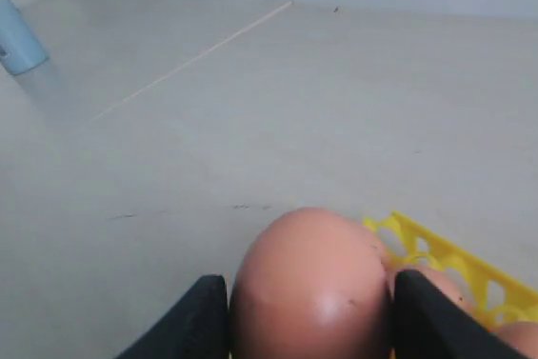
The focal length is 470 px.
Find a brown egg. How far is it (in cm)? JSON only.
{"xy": [309, 299], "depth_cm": 10.7}
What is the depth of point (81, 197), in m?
0.489
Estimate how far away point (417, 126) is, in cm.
40.2
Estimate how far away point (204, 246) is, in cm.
36.8
